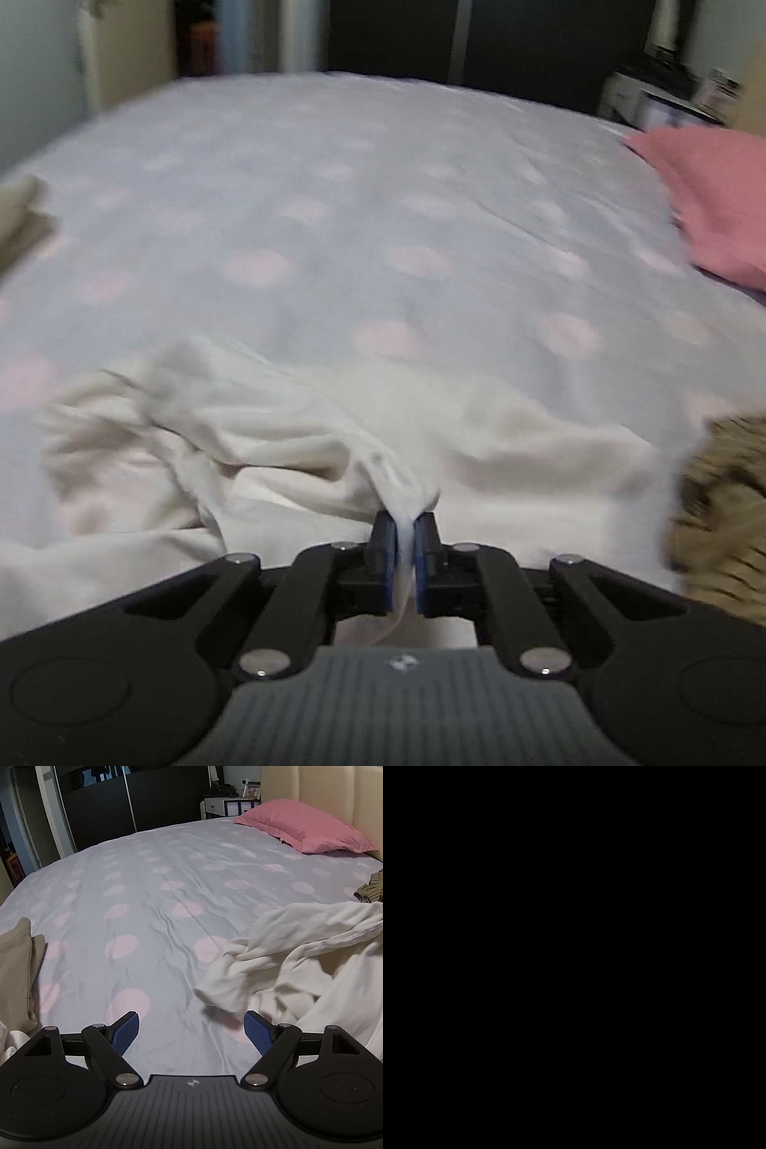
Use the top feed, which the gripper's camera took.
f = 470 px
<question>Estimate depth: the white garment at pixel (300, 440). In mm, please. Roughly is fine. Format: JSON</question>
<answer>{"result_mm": 173}</answer>
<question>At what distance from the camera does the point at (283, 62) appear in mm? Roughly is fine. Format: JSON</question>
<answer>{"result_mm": 1878}</answer>
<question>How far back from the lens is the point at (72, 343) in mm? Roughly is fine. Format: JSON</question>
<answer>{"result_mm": 390}</answer>
